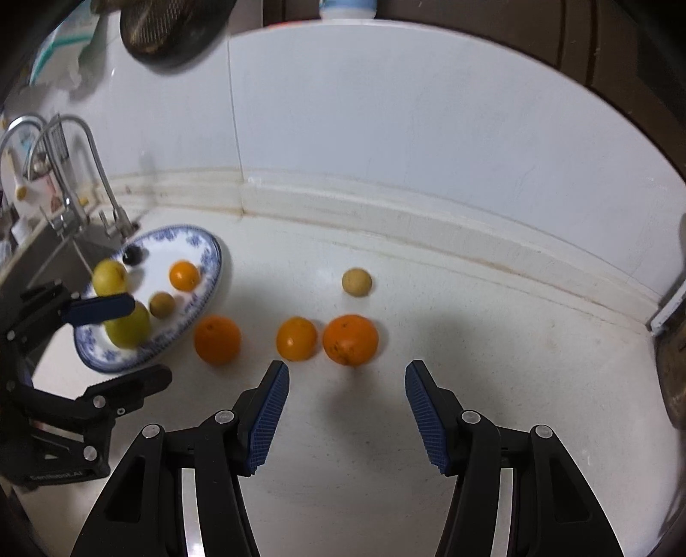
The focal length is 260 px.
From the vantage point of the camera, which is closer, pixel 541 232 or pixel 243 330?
pixel 243 330

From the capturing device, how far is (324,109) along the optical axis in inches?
8.72

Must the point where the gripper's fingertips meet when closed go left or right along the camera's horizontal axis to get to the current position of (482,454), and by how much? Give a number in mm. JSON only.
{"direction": "right", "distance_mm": 36}

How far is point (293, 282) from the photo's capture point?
10.12 inches

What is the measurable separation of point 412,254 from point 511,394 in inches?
7.23

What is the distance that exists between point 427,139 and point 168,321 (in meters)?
0.306

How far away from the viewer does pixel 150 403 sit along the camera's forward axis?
162 millimetres

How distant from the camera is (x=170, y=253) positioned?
10.77 inches

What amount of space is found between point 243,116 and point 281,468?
350 mm

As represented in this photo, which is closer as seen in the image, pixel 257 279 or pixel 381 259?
pixel 257 279

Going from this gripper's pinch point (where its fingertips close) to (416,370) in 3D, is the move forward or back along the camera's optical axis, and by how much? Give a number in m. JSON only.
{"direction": "back", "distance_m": 0.023}

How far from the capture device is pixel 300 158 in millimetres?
273

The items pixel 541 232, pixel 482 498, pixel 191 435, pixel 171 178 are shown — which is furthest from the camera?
pixel 171 178

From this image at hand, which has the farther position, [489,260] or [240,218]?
[240,218]

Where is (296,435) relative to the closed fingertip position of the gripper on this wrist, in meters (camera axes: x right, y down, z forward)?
(-0.036, 0.062, 0.035)

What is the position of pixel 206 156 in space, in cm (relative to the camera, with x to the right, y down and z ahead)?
(-19.6, -19.2, 29.4)

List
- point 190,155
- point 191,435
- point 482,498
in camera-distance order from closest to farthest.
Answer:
1. point 482,498
2. point 191,435
3. point 190,155

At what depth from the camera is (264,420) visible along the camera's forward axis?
0.081 metres

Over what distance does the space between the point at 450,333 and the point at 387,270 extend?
0.306 feet

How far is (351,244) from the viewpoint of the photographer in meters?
0.298

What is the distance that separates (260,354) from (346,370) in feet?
0.233

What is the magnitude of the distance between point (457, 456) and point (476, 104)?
0.264 metres

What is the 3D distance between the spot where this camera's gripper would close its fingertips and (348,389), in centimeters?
7.0

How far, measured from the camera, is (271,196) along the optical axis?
308 millimetres

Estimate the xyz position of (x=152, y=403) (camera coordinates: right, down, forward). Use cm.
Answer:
(-16.3, 9.1, 16.2)

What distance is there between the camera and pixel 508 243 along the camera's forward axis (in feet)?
0.845

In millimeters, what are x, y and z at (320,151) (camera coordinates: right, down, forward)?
(-30, -158, 260)
